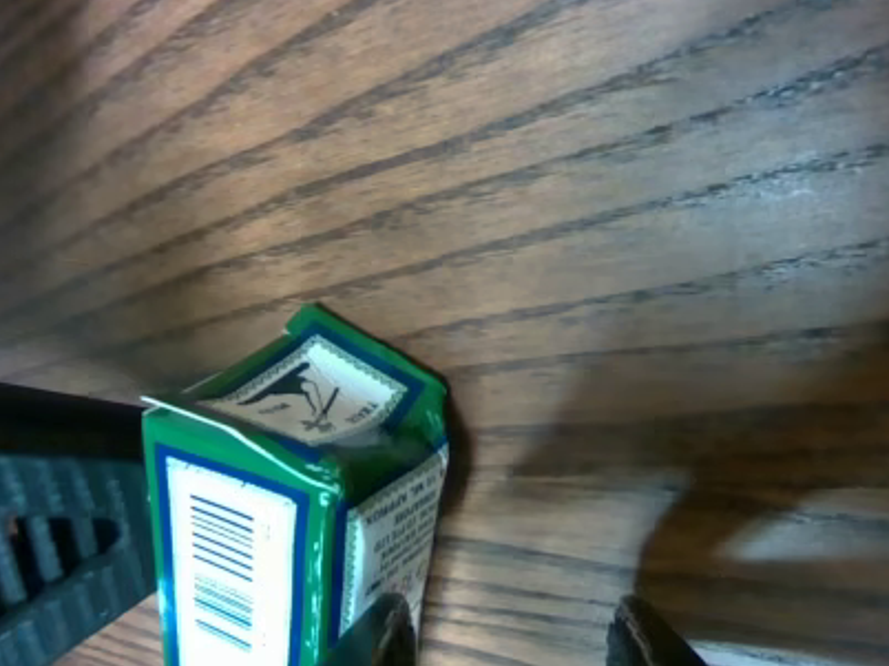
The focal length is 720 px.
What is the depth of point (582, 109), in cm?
7.9
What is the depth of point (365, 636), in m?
0.08
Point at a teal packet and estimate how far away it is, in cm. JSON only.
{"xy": [295, 448], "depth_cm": 8.3}
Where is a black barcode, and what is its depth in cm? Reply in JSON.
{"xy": [220, 521], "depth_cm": 8.6}
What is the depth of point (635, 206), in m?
0.08
